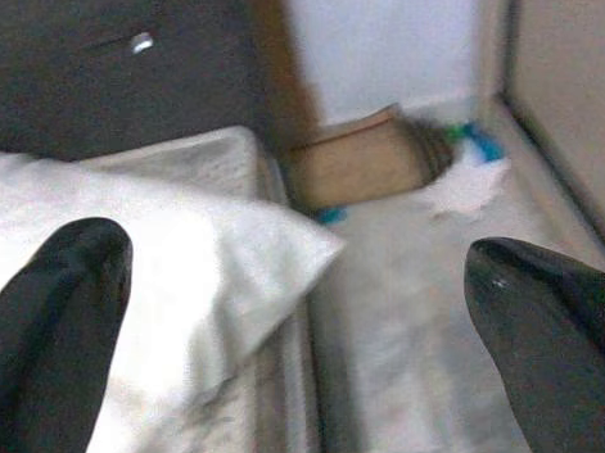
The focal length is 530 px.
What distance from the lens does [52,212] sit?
441 millimetres

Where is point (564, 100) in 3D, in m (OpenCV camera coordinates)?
(0.442, -0.212, 0.900)

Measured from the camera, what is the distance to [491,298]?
0.097 metres

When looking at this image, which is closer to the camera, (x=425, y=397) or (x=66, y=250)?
(x=66, y=250)

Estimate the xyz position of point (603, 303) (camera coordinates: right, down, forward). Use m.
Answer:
(0.041, 0.010, 0.073)

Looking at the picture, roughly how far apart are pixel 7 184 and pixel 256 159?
0.342 meters

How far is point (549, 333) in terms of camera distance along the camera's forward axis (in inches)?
3.04

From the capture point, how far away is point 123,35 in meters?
0.684

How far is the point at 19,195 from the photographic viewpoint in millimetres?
468

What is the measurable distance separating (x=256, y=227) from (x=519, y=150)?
2.662ft

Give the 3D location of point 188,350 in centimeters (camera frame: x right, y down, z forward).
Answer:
(-9.6, 10.5, 43.2)

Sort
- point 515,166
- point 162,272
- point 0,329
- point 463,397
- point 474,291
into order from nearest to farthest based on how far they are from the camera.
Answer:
point 0,329
point 474,291
point 162,272
point 463,397
point 515,166

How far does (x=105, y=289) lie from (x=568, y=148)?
97.7 cm

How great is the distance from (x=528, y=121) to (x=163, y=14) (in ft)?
2.499

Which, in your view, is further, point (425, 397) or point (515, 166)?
point (515, 166)

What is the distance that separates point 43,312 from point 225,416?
419 millimetres

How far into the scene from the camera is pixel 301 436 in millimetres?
526

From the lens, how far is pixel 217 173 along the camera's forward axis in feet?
2.372

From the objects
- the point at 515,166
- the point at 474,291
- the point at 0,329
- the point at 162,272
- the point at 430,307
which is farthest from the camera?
the point at 515,166

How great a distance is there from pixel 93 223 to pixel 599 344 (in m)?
0.082

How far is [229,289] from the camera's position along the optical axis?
1.532 ft

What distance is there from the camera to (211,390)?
1.543 ft

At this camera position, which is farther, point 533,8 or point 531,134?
point 531,134
